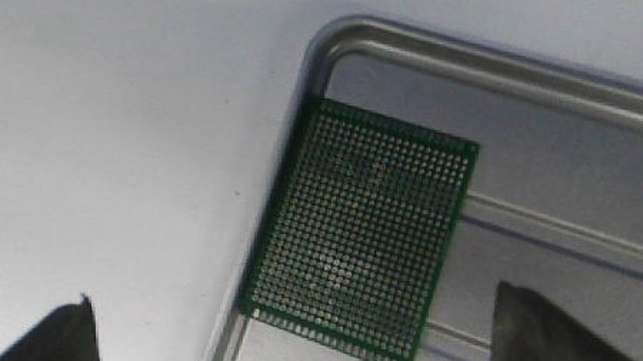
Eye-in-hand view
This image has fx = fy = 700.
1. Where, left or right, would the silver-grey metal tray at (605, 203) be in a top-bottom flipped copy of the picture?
right
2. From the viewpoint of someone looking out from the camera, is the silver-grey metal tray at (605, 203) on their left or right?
right
